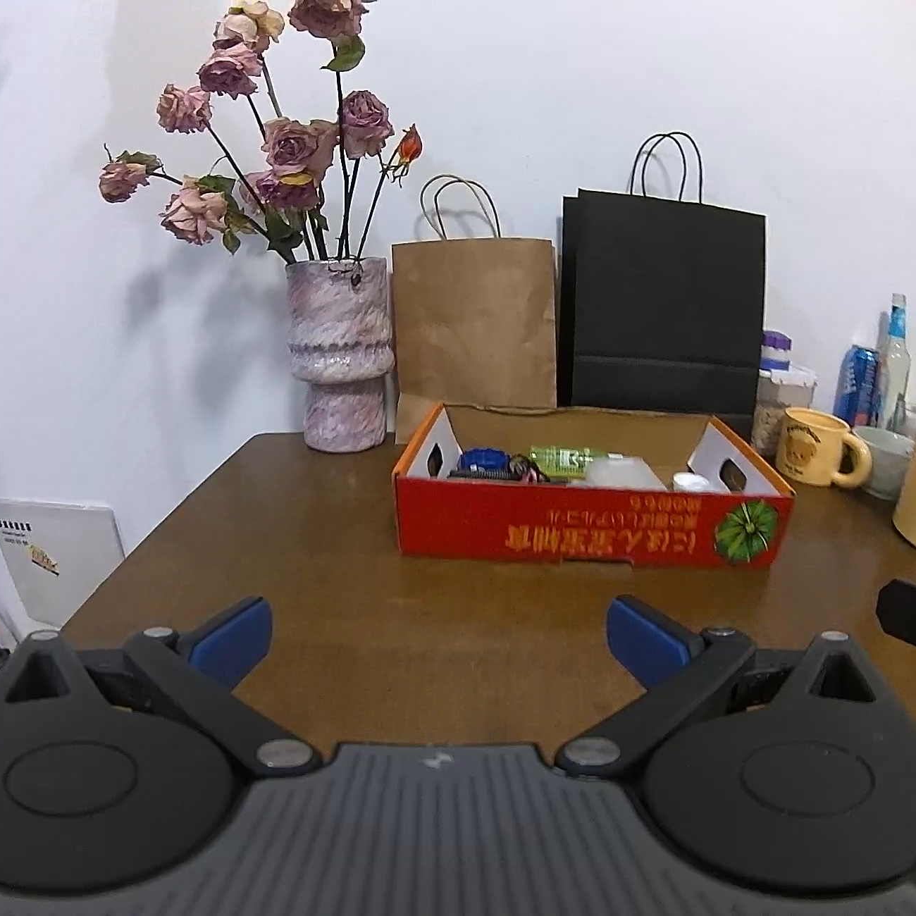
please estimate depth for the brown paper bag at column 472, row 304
0.628 metres.

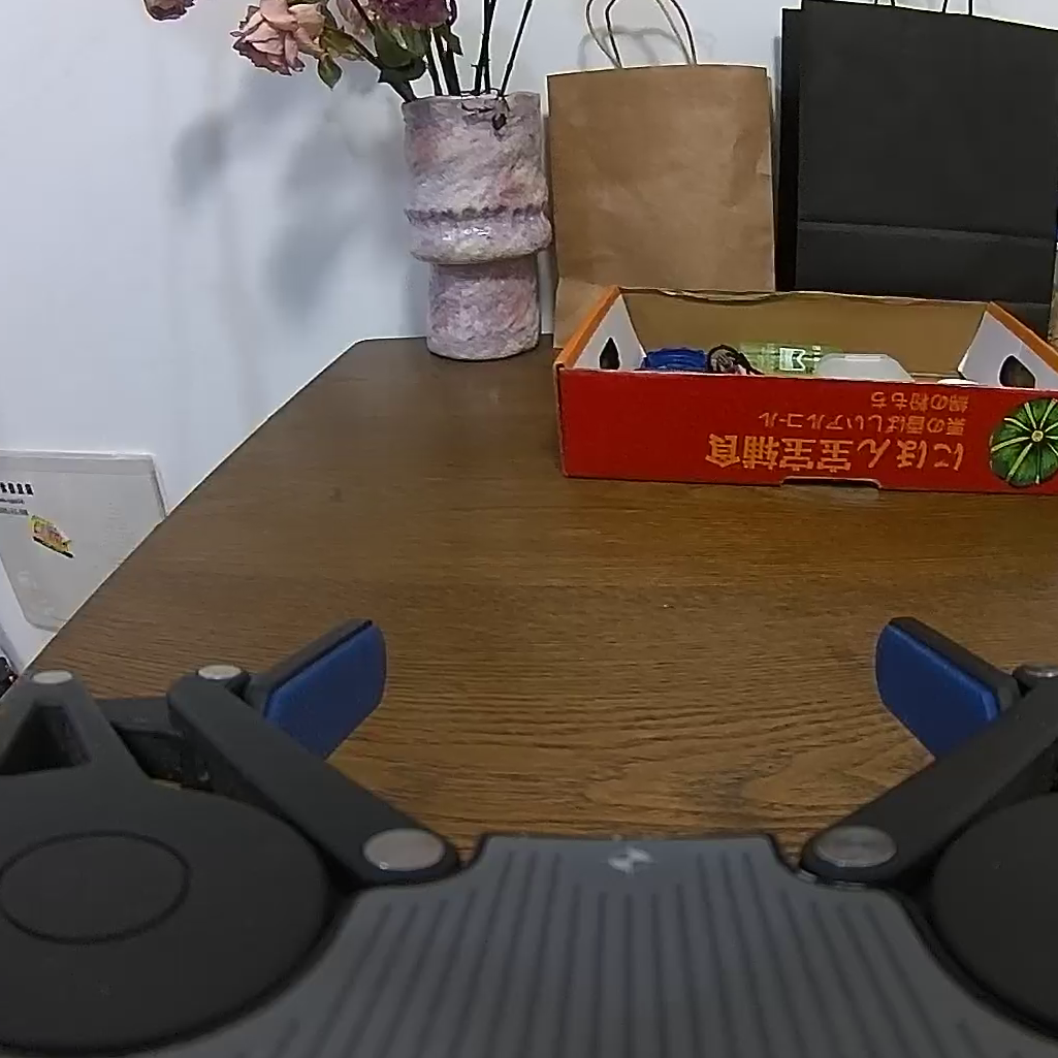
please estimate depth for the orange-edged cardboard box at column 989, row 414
0.416 metres.

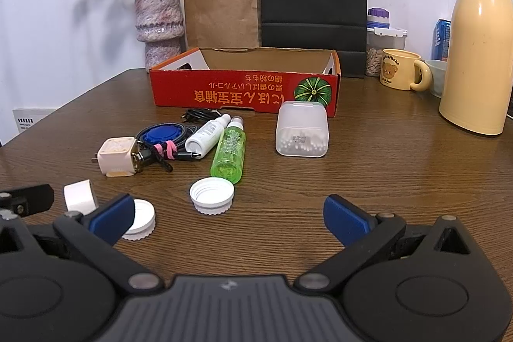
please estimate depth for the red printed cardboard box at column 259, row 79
0.449 metres.

